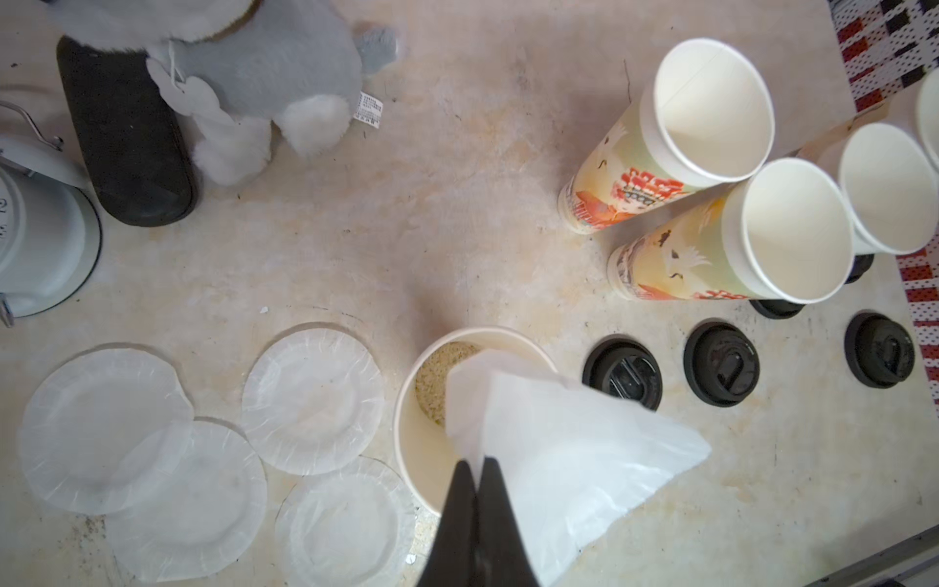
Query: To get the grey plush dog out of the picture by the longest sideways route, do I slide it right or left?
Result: right
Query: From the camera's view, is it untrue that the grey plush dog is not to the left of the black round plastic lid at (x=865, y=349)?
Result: yes
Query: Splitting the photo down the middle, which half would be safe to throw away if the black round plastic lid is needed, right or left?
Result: left
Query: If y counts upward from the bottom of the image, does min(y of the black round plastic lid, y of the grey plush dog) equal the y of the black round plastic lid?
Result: yes
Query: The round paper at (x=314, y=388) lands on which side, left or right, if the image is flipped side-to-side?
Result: right
